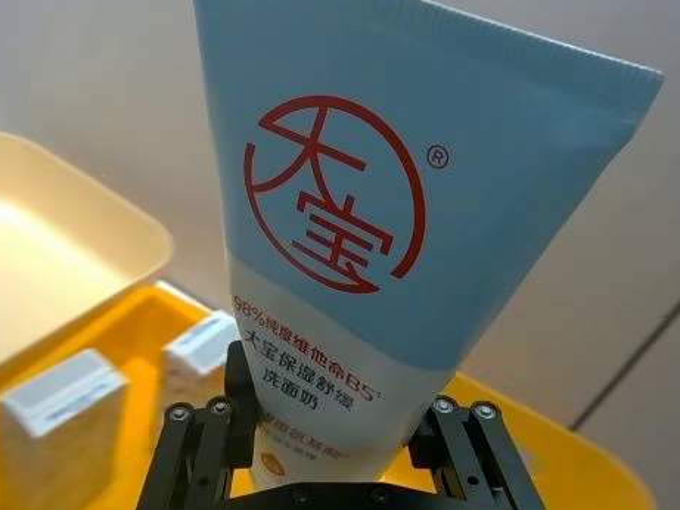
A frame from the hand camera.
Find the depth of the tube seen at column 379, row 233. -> 10 centimeters
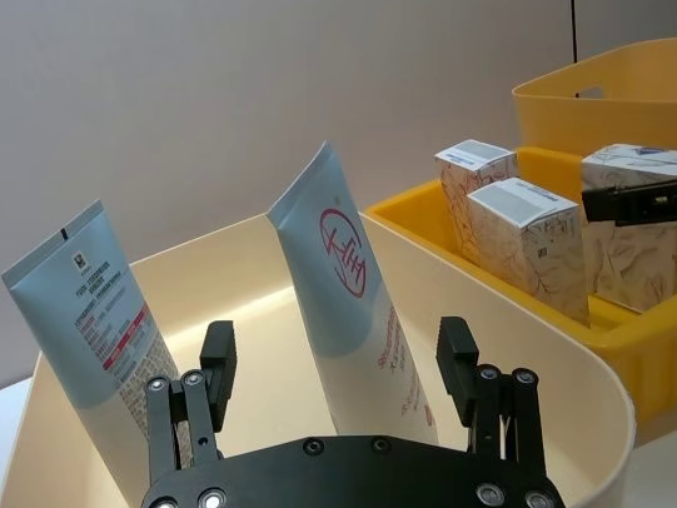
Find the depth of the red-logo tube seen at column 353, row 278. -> 20 centimeters
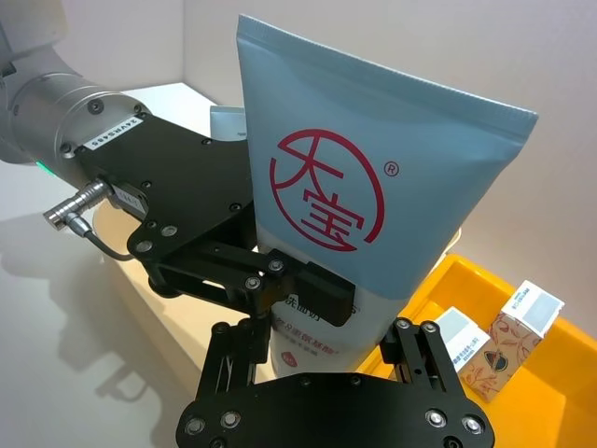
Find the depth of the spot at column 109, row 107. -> 18 centimeters
